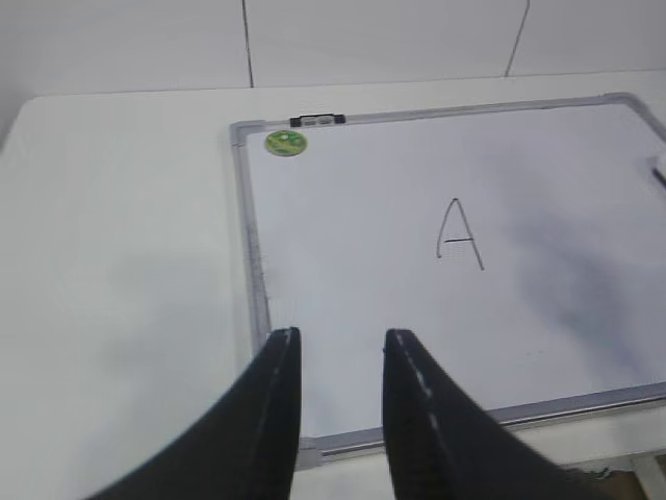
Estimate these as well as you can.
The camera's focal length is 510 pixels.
farther from camera: the spot at [635, 17] or the spot at [610, 221]?
The spot at [635, 17] is the farther one.
Find the depth of the spot at [68, 245].
I'd estimate 548 millimeters.
Using depth, how far is the spot at [635, 17] from the spot at [191, 141]?
About 678 millimeters.
Can you tell if the spot at [191, 141] is more than 300 millimeters away from the camera? (yes/no)
yes
